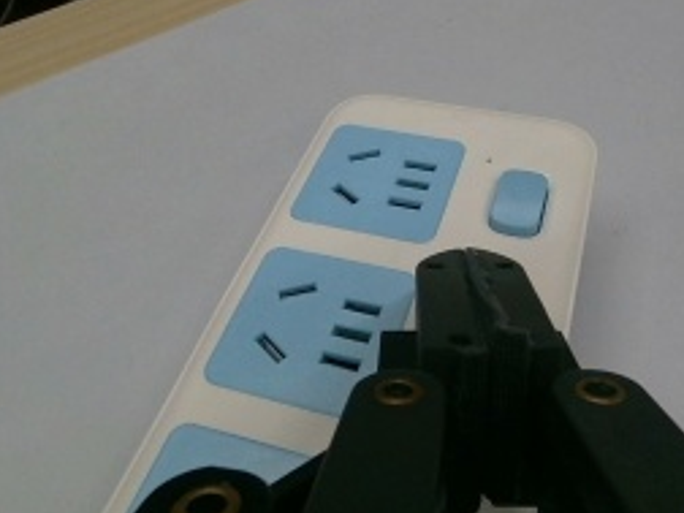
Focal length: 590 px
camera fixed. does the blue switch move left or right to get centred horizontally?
left

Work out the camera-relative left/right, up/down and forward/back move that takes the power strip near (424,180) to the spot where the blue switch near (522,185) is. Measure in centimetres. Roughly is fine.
right by 2, down by 0 and back by 0

